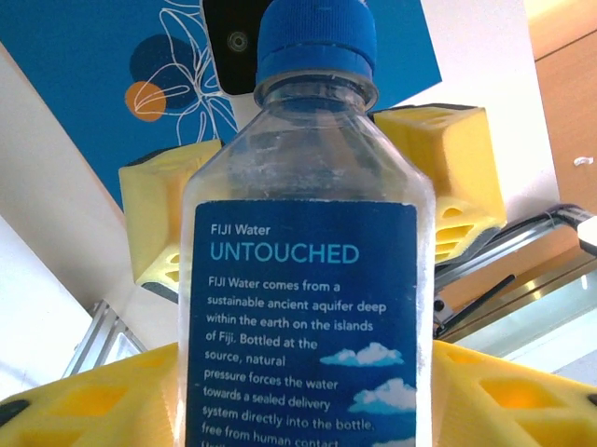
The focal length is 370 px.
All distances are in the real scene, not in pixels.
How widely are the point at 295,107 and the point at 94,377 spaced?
0.070m

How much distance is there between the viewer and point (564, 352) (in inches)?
85.86

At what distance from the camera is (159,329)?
28.48 inches

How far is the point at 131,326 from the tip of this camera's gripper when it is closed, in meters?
0.715

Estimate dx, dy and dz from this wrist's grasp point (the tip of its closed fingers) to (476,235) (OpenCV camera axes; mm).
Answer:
(46, -32, 4)

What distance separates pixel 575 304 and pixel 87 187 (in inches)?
98.84

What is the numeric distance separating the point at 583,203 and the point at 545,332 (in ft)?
4.821

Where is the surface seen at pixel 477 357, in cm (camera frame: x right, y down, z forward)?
(3.8, 2.9, 7.8)

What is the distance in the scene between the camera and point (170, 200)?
0.081 m

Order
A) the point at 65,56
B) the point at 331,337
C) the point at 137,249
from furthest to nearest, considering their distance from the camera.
1. the point at 65,56
2. the point at 137,249
3. the point at 331,337

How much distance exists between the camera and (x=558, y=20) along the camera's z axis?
2.725 ft

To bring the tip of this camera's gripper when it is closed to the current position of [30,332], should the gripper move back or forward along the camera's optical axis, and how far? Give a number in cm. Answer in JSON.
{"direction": "forward", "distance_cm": 38.9}

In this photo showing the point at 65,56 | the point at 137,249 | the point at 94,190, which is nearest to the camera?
the point at 137,249

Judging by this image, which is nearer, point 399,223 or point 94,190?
point 399,223

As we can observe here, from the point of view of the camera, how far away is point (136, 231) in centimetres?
9.1

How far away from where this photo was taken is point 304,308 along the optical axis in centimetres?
6.1

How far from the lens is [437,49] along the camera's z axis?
63.9cm

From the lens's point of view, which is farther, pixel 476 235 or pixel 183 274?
pixel 476 235

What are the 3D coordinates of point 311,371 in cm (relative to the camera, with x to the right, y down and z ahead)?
(0.2, 2.5, 6.2)

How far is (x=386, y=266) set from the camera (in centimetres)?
6.2

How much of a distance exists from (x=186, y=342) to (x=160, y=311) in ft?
2.301

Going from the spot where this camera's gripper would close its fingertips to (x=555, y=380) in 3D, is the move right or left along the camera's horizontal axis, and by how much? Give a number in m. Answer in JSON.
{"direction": "right", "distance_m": 0.047}

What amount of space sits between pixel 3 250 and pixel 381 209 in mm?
617

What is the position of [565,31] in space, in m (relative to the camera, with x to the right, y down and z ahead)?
(0.618, -0.445, 0.842)

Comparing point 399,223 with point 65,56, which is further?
point 65,56

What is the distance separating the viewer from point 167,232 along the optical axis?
0.081 m

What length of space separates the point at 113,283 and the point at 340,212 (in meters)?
0.708
